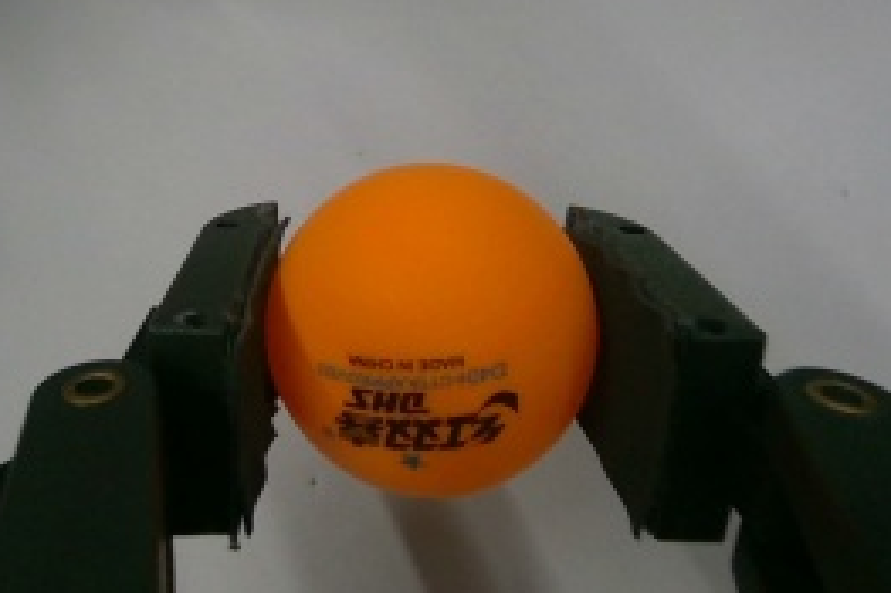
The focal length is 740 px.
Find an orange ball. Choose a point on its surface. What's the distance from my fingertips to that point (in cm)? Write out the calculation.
Where the fingertips would meet: at (405, 249), depth ≈ 11.2 cm
Orange ball: at (435, 323), depth ≈ 6.1 cm
Forward = object depth - fingertip depth = 6.1 - 11.2 = -5.1 cm
Right of the fingertips ≈ -0.2 cm
Down from the fingertips ≈ 0.3 cm
Distance = √(forward² + right² + down²) = √((-5.1)² + (-0.2)² + 0.3²) = 5.1 cm
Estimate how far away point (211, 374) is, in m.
0.07
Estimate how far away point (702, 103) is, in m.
0.17
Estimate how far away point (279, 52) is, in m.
0.19
